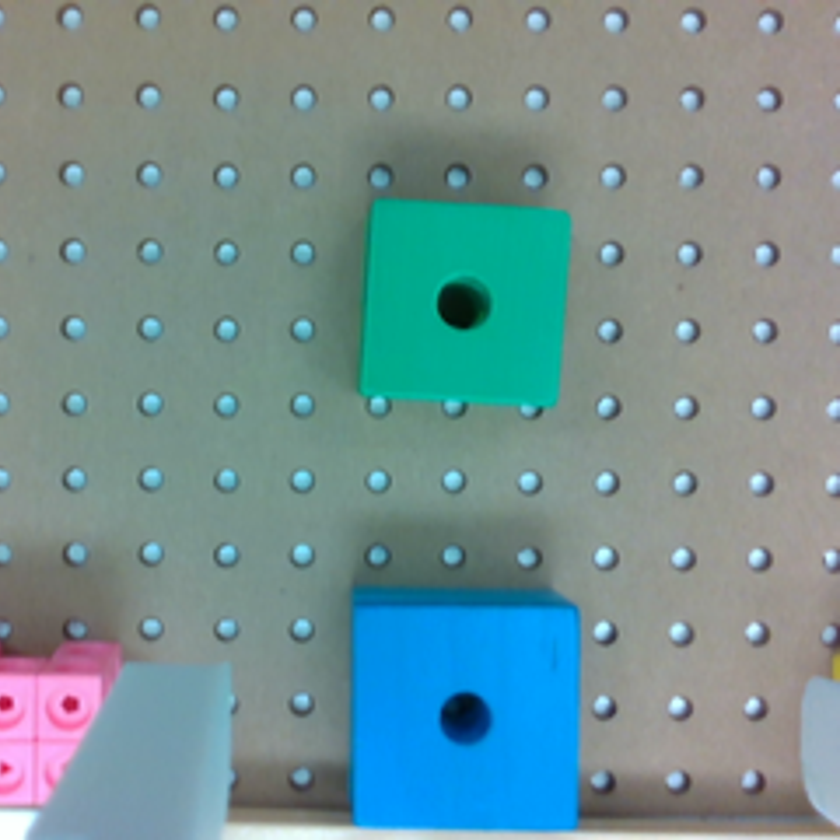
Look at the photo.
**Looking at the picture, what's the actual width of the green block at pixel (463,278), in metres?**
Approximately 0.060 metres.

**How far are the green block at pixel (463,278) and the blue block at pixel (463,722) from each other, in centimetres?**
Around 14.3 centimetres, point to point.

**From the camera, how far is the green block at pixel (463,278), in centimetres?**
It's about 32.7 centimetres away.

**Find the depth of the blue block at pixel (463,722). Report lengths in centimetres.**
Roughly 34.9 centimetres.

